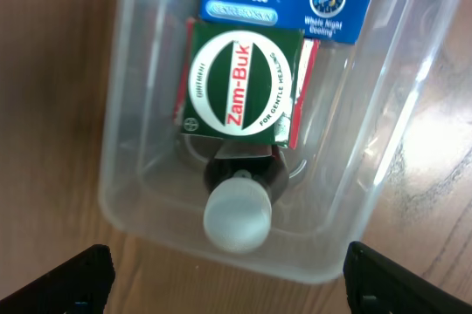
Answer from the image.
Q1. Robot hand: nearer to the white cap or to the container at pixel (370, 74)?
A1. the white cap

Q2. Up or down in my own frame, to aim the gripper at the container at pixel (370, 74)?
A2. up

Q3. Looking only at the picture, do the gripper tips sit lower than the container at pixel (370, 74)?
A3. yes

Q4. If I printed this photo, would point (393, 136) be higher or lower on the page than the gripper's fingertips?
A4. higher

